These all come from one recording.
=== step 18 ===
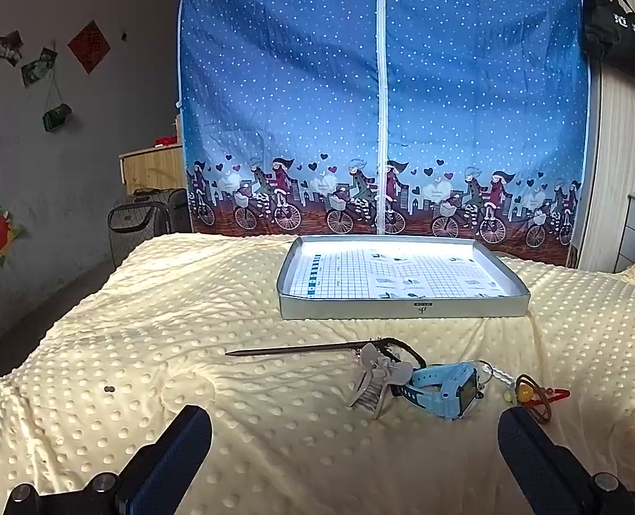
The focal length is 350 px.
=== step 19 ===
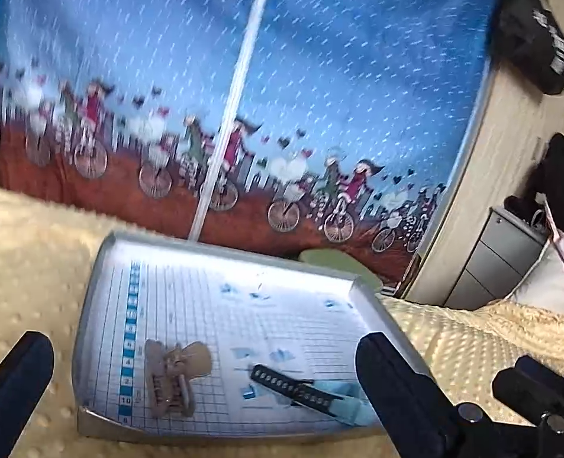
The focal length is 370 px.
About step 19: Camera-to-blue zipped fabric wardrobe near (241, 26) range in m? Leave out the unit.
0.811
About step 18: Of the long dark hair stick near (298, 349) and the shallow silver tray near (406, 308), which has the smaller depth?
long dark hair stick
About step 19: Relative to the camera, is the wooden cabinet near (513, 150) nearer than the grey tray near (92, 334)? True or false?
False
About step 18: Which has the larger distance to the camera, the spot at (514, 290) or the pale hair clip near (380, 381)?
spot at (514, 290)
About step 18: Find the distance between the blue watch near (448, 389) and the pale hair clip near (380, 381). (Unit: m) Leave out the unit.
0.063
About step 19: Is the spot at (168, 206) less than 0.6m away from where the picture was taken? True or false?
False
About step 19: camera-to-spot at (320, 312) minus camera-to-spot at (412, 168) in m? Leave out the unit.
-0.602
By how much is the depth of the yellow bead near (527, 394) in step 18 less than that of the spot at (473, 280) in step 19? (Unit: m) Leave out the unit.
1.025
